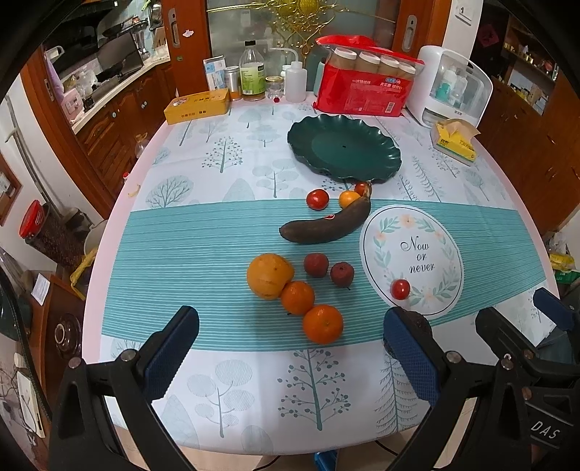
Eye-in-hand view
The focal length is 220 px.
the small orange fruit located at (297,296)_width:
0.038 meters.
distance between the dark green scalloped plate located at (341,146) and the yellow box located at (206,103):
0.372 meters.
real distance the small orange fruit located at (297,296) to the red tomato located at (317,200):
0.155 meters.
